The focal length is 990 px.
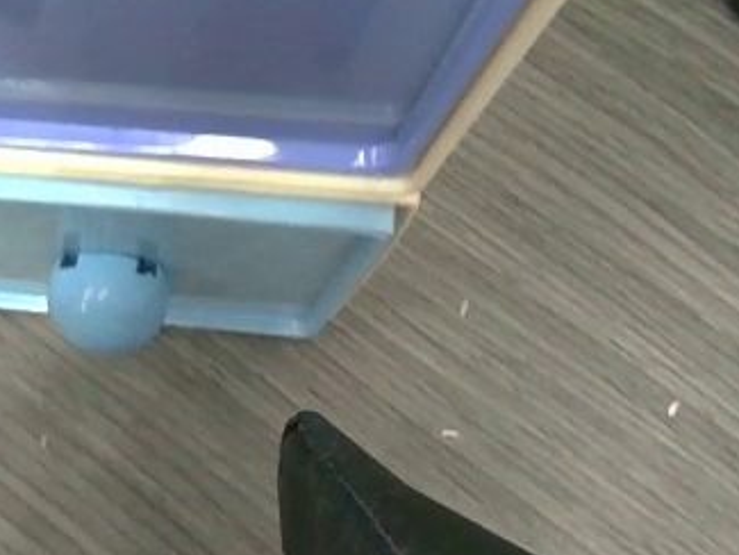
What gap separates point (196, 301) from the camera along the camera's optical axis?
0.169 meters

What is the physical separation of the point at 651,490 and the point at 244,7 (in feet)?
0.473

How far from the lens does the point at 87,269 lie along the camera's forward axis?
0.464 feet

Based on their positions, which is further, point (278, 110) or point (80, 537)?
point (80, 537)

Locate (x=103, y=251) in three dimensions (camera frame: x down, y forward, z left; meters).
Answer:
(-0.004, 0.138, 0.038)

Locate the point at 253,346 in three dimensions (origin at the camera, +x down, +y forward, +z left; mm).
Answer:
(14, 192, 23)

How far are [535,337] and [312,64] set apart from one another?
11.8cm

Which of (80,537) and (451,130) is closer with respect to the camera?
(451,130)

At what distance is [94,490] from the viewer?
7.07 inches

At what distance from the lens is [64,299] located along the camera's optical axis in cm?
14.4

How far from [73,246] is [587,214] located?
0.111 m

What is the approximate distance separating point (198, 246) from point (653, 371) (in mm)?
107

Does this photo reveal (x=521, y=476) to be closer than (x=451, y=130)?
No

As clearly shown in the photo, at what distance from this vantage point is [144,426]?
18.4cm

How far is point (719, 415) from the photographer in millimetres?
205

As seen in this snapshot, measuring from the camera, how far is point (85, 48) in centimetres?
9.2

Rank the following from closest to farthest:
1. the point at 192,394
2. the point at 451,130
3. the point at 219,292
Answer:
the point at 451,130
the point at 219,292
the point at 192,394

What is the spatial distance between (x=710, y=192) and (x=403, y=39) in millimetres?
140

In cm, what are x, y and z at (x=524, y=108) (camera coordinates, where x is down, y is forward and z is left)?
(-3.4, 21.3, -3.0)

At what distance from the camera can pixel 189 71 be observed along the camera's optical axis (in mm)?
96

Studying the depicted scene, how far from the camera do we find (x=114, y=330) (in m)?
0.146

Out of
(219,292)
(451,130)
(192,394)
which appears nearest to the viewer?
(451,130)

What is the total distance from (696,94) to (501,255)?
0.054m
